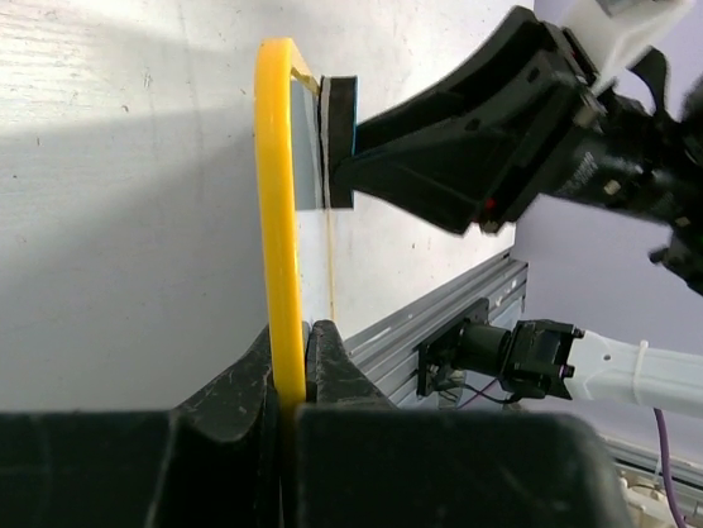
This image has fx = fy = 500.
**Estimate the real-world distance between pixel (x=262, y=413) and pixel (x=194, y=76). A rough figure will do.**
~24 cm

**How distant is pixel (x=273, y=323) from pixel (x=548, y=343)? A rough figure will do.**
~53 cm

**How far is pixel (x=194, y=76) from where the picture was taken? A rough figure will do.**
~27 cm

**Please tell me the depth of pixel (x=273, y=323) as seen from the camera. A rough figure will do.**
~9 cm

**Work out how far pixel (x=261, y=15) is from the camera's viewpoint. A rough figure will do.**
~30 cm

**If I'm looking through this camera, how far away is pixel (x=602, y=207)? A rough figure will do.**
~30 cm

**What's the depth of pixel (x=262, y=413) in this frame? A rough figure will do.**
~8 cm

